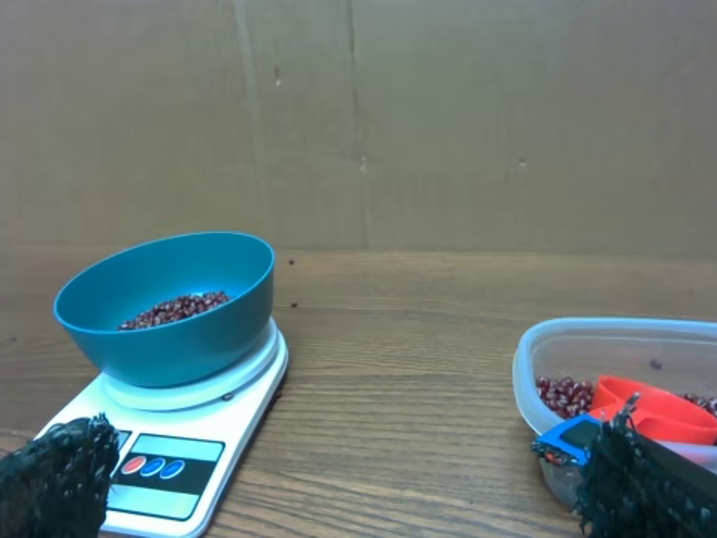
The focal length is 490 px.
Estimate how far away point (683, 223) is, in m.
0.553
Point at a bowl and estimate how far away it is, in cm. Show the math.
Location: (166, 356)
Edge pixels: (74, 339), (272, 282)
Span in the image = sqrt((272 - 74)**2 + (339 - 282)**2) = 206 px
Actual span ~ 13.8 cm
Distance from the camera = focal length * actual span / span in the image = 490 * 13.8 / 206 = 32.8 cm
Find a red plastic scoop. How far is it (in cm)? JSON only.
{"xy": [669, 419], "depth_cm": 28.1}
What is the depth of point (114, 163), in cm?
70.0
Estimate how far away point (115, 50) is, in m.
0.626
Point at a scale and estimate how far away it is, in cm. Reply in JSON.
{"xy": [185, 425], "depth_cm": 34.1}
